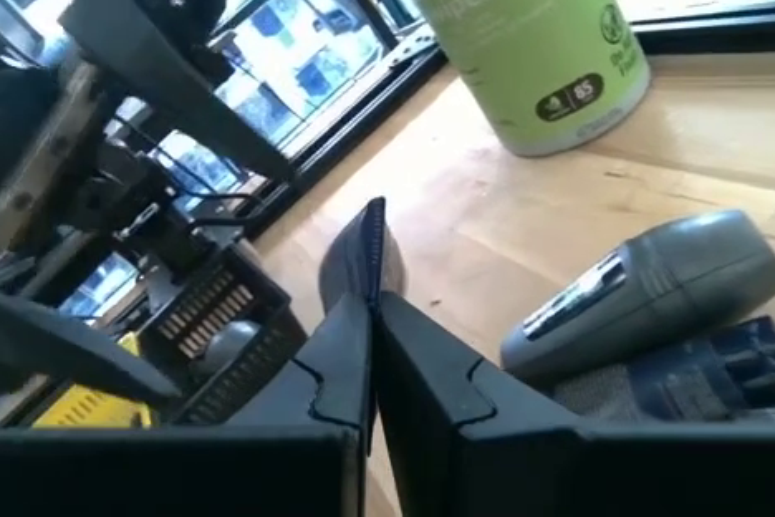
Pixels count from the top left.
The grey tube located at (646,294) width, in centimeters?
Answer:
4.0 centimeters
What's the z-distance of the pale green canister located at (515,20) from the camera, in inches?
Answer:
12.0 inches
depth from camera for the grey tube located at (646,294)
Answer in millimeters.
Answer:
194 millimeters
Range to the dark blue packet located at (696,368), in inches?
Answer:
7.0 inches
